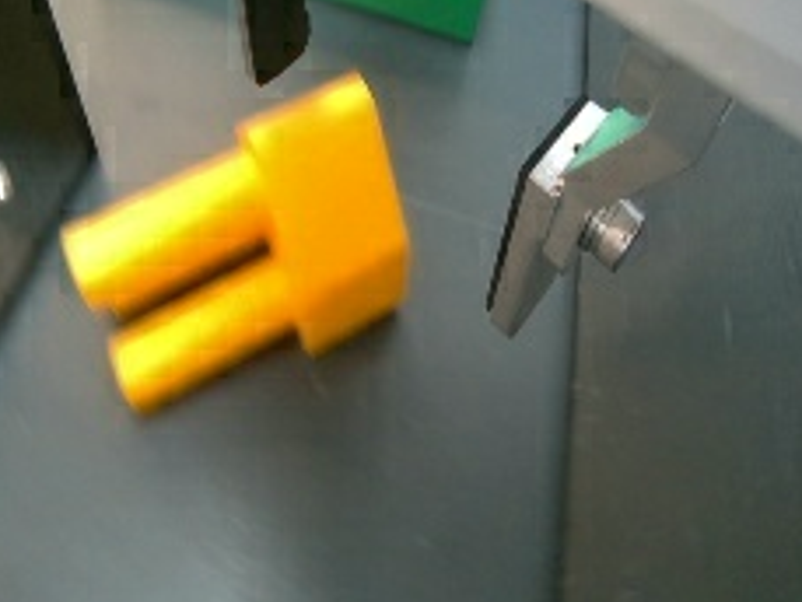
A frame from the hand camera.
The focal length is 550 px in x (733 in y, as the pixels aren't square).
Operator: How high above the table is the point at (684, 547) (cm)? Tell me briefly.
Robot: It's 3.4 cm up.
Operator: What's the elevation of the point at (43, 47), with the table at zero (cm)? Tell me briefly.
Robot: Its height is 4.8 cm.
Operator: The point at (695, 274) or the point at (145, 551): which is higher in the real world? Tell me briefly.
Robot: The point at (695, 274) is higher.
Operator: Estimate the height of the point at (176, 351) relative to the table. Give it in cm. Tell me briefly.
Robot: It's 1.6 cm up.
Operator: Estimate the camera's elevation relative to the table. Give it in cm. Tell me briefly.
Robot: It's 18.2 cm up.
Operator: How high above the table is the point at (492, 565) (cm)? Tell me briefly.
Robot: Its height is 0.0 cm.
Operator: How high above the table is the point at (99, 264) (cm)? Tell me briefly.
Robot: Its height is 4.2 cm.
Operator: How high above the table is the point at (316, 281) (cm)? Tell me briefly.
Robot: It's 3.4 cm up.
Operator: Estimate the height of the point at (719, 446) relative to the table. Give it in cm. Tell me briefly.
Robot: Its height is 4.2 cm.
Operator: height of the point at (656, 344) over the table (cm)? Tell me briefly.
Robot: It's 3.0 cm up.
